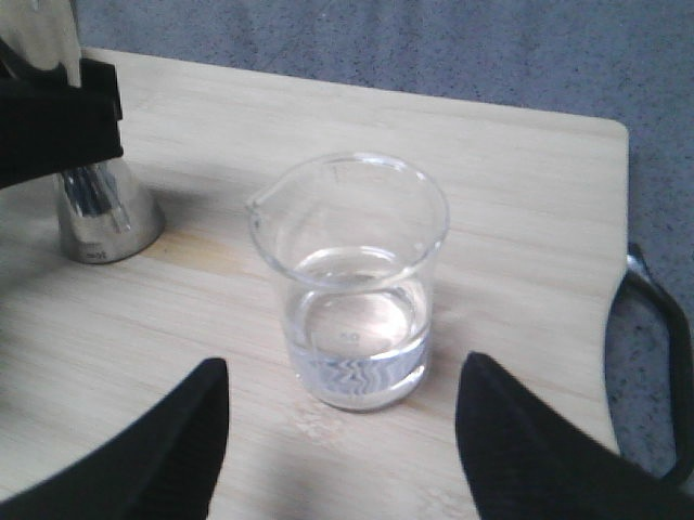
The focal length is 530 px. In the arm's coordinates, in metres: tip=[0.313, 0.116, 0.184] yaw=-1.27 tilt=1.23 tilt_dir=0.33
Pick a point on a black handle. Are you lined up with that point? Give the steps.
Black handle: pixel (640, 278)
Spot straight below the gripper: (368, 478)
Error right in the picture ≈ 0.103 m
Error up in the picture ≈ 0.071 m
Picture right, in the arm's axes = (cos(yaw), sin(yaw)) = (cos(-1.27), sin(-1.27)) = (0.296, -0.955)
Picture up, in the arm's axes = (-sin(yaw), cos(yaw)) = (0.955, 0.296)
Move = error right · picture right + error up · picture up = 0.103 · (0.296, -0.955) + 0.071 · (0.955, 0.296) = (0.098, -0.077) m
Goal = tip + move = (0.313, 0.116) + (0.098, -0.077) = (0.411, 0.039) m
Length of the move = √(0.098² + (-0.077)²) = 0.125 m
Lined up (within 0.02 m)? 0.125 ≥ 0.02, so no
